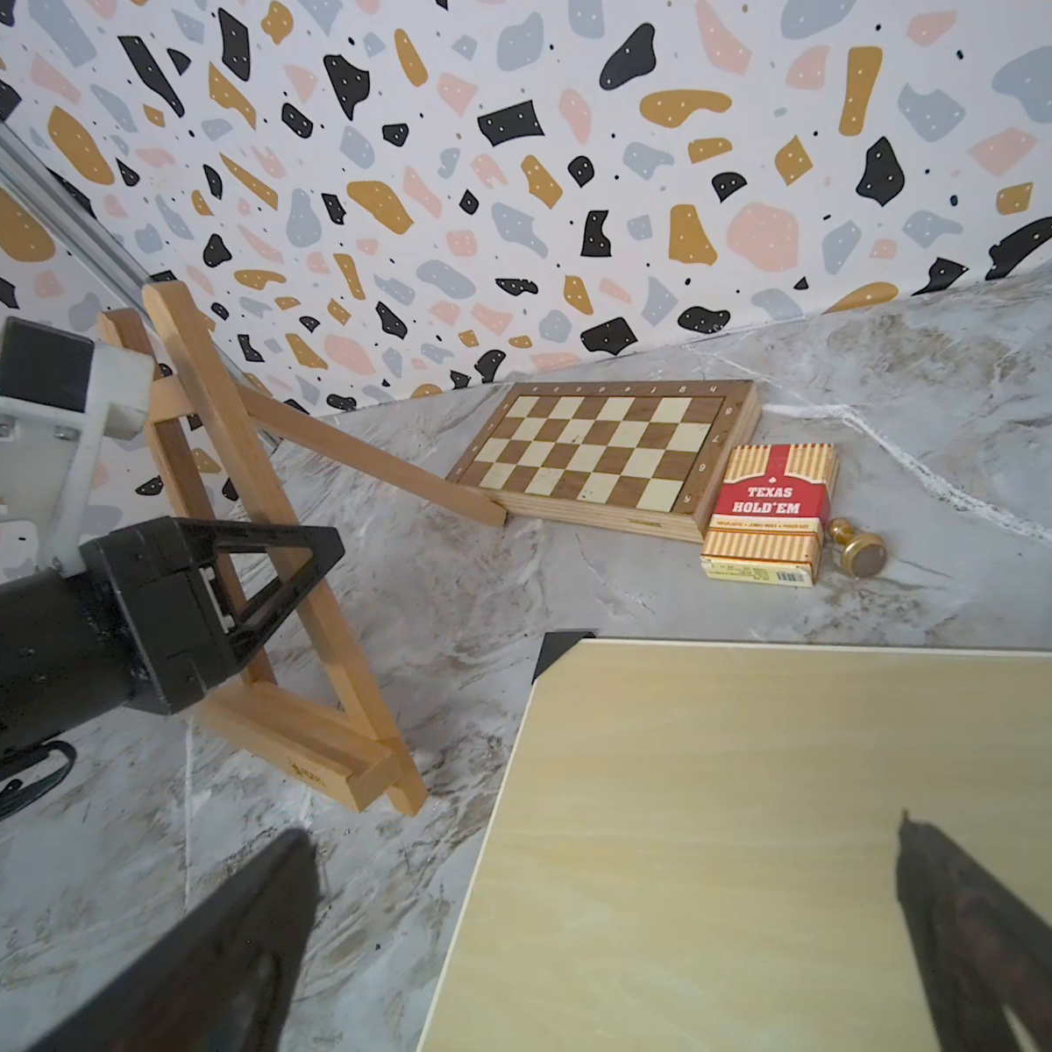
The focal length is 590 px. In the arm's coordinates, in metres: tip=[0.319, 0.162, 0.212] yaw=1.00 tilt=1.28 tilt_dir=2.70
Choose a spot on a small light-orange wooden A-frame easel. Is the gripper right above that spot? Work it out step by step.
Small light-orange wooden A-frame easel: at (345, 674)
Where the gripper would land: (819, 1036)
Offset right in the image ≈ -0.193 m
Offset up in the image ≈ 0.134 m
Image right, in the arm's axes = (cos(yaw), sin(yaw)) = (cos(1.00), sin(1.00)) = (0.540, 0.841)
Image up, in the arm's axes = (-sin(yaw), cos(yaw)) = (-0.841, 0.540)
Move = offset right · image right + offset up · image up = -0.193 · (0.540, 0.841) + 0.134 · (-0.841, 0.540) = (-0.217, -0.090) m
New position = tip + move = (0.319, 0.162) + (-0.217, -0.090) = (0.102, 0.072) m
Distance to move = √((-0.217)² + (-0.090)²) = 0.235 m
Lined up (within 0.02 m)? 0.235 ≥ 0.02, so no
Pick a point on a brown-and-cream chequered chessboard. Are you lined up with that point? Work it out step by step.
Brown-and-cream chequered chessboard: at (600, 457)
Where the gripper would land: (819, 1036)
Offset right in the image ≈ -0.078 m
Offset up in the image ≈ 0.315 m
Image right, in the arm's axes = (cos(yaw), sin(yaw)) = (cos(1.00), sin(1.00)) = (0.540, 0.841)
Image up, in the arm's axes = (-sin(yaw), cos(yaw)) = (-0.841, 0.540)
Move = offset right · image right + offset up · image up = -0.078 · (0.540, 0.841) + 0.315 · (-0.841, 0.540) = (-0.307, 0.105) m
New position = tip + move = (0.319, 0.162) + (-0.307, 0.105) = (0.012, 0.267) m
Distance to move = √((-0.307)² + 0.105²) = 0.324 m
Lined up (within 0.02 m)? 0.324 ≥ 0.02, so no
